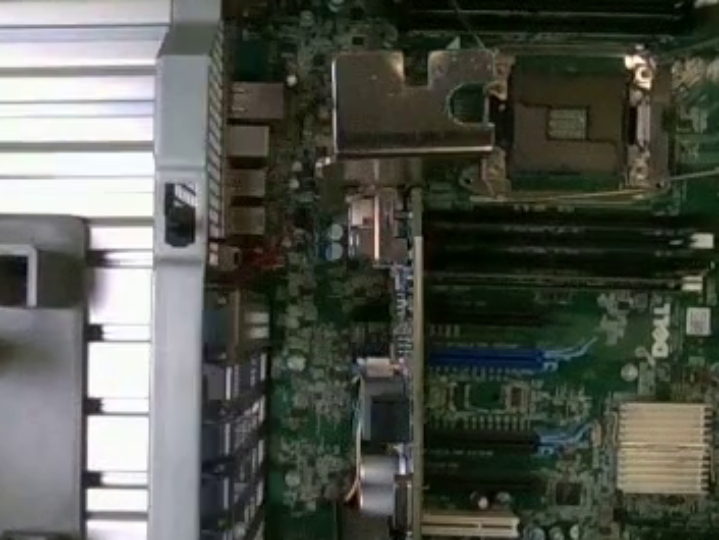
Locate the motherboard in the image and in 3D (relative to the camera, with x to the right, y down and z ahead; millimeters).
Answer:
[581, 363], at (109, 47, 398)

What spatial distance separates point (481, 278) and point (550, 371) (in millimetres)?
57

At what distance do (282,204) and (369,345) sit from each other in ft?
0.268

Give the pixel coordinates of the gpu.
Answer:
(388, 463)

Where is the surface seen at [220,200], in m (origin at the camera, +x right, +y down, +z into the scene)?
(-0.063, -0.031, 0.366)

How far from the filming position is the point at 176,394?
0.807 feet

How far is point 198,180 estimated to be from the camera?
0.252 meters

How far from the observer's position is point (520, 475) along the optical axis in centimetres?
39.2

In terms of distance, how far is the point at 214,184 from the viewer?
1.158 feet

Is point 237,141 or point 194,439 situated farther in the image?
point 237,141

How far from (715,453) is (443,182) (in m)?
0.189

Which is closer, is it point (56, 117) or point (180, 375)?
point (180, 375)

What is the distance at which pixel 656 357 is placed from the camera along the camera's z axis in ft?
1.306

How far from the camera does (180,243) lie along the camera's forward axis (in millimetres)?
250

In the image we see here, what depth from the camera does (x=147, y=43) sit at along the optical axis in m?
0.428

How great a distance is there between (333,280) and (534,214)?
0.103 m

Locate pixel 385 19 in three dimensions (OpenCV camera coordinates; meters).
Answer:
(0.012, -0.122, 0.408)

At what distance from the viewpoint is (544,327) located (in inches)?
15.67

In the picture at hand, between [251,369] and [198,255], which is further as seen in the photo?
[251,369]
